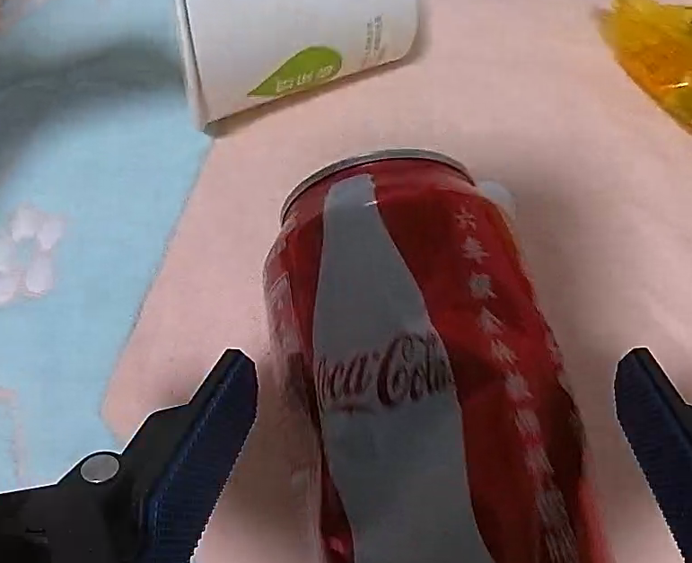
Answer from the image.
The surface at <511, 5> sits 23 cm from the camera.
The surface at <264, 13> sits 15 cm from the camera.
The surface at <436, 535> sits 8 cm from the camera.
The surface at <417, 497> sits 9 cm from the camera.
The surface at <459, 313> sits 10 cm from the camera.
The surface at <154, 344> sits 16 cm from the camera.
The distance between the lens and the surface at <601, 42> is 22 cm.
